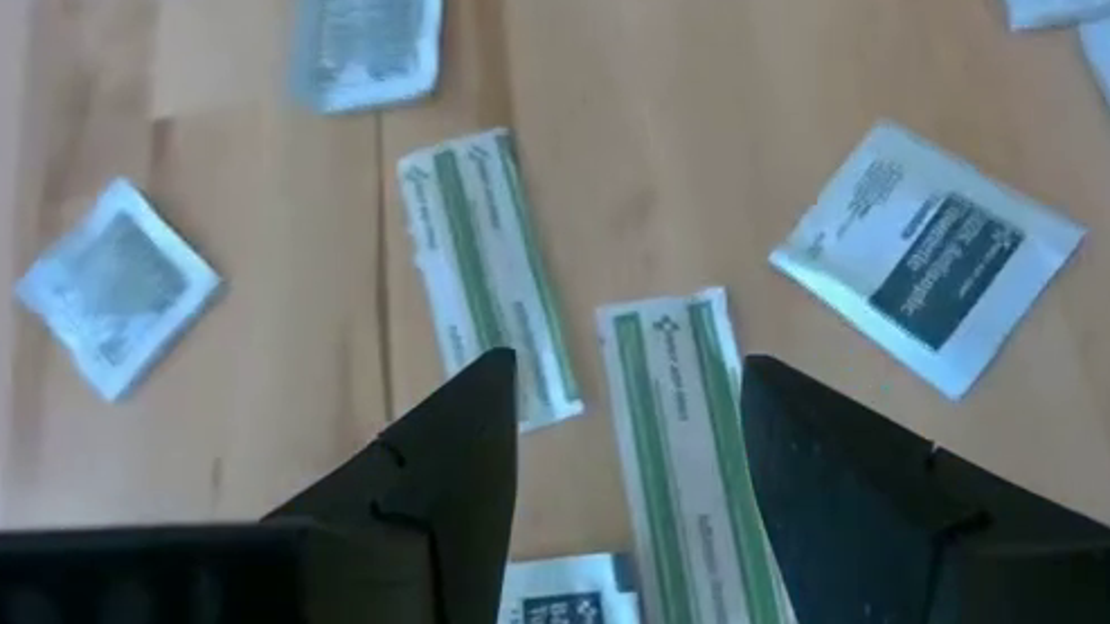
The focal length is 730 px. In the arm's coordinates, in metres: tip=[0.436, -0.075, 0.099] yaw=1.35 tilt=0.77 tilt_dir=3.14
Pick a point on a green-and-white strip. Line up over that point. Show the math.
Green-and-white strip: pixel (685, 458)
Where the gripper would land: (678, 455)
Gap right in the image: about 0.001 m
Gap up in the image: about -0.001 m
Image right, in the arm's axes = (cos(yaw), sin(yaw)) = (cos(1.35), sin(1.35)) = (0.219, 0.976)
Image up, in the arm's axes = (-sin(yaw), cos(yaw)) = (-0.976, 0.219)
Move = gap right * image right + gap up * image up = 0.001 * (0.219, 0.976) + (-0.001) * (-0.976, 0.219) = (0.001, 0.001) m
Goal = tip + move = (0.436, -0.075) + (0.001, 0.001) = (0.437, -0.074) m
Length of the move = sqrt(0.001^2 + 0.001^2) = 0.001 m
Lined up already (within 0.02 m)? 0.001 < 0.02, so yes
